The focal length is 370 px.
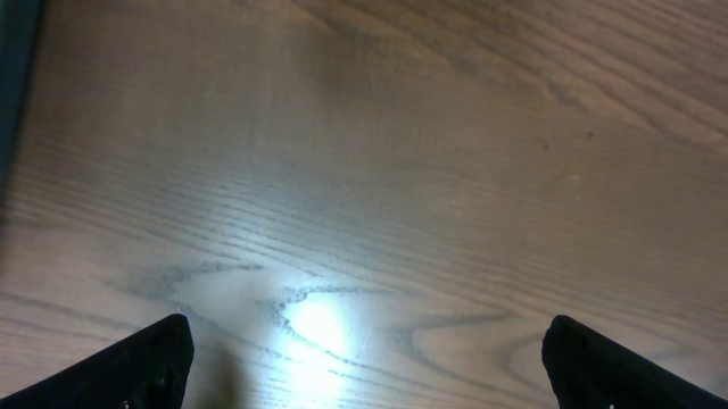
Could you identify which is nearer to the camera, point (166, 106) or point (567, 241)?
point (166, 106)

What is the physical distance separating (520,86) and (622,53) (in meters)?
0.085

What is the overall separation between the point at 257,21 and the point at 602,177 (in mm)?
292

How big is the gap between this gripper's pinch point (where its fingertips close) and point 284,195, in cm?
19.5

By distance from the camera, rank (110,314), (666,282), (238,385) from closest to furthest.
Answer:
(110,314) < (238,385) < (666,282)

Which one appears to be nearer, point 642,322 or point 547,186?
point 547,186

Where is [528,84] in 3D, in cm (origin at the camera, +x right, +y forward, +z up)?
(12.2, 27.8, 9.2)

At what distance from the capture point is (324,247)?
0.289 meters

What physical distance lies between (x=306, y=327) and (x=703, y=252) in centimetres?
36.0

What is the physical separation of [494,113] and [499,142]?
23 millimetres

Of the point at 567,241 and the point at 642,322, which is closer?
the point at 567,241

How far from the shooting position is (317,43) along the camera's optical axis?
255 mm

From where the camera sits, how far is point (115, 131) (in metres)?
0.252

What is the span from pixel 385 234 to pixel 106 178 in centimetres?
20.5

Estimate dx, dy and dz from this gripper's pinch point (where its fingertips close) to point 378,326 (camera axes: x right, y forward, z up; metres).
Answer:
(0.011, 0.214, -0.068)

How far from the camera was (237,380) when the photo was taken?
1.001ft

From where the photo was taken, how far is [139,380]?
76 mm

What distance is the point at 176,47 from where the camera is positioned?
9.66 inches

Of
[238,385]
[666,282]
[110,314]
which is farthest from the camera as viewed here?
[666,282]

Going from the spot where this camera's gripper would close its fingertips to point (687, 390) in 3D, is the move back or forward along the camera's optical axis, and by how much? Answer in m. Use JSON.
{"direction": "back", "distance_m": 0.037}

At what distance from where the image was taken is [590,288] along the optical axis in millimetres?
325

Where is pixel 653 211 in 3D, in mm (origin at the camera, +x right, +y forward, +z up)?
(248, 315, -6)

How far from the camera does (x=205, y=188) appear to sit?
26.8cm

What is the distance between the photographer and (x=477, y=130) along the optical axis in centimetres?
28.2

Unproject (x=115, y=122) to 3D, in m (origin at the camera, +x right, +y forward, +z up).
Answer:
(-0.172, 0.251, 0.057)

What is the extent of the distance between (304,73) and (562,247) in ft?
0.827

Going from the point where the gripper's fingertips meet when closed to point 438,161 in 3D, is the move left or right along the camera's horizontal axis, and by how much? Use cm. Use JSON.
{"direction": "right", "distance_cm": 5.6}
